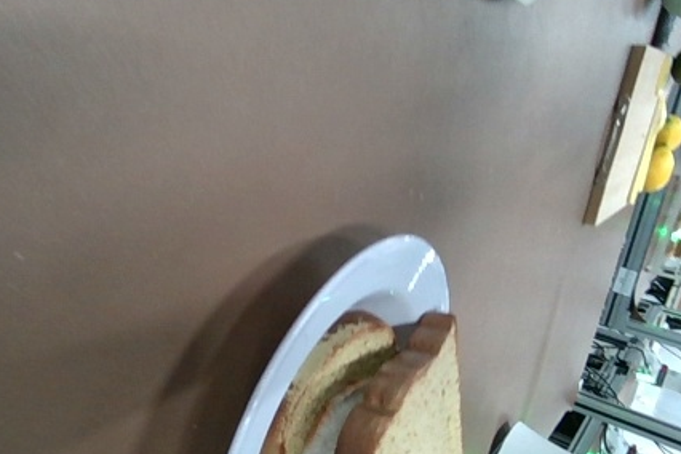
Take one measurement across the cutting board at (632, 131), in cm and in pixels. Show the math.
Actual size ≈ 23.7 cm
Opposite edges: (608, 218), (656, 50)
Size in the image = √((656 - 608)² + (218 - 50)²) = 175 px
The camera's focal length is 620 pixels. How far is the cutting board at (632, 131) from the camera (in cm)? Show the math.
Depth = focal length · actual size / size in the image = 620 · 23.7 / 175 = 84.0 cm
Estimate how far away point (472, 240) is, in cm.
48.8
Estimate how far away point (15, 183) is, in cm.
16.5
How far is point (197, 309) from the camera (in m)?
0.242
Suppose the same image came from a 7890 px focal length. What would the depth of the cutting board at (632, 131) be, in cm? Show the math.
Depth = focal length · actual size / size in the image = 7890 · 23.7 / 175 = 1068.5 cm
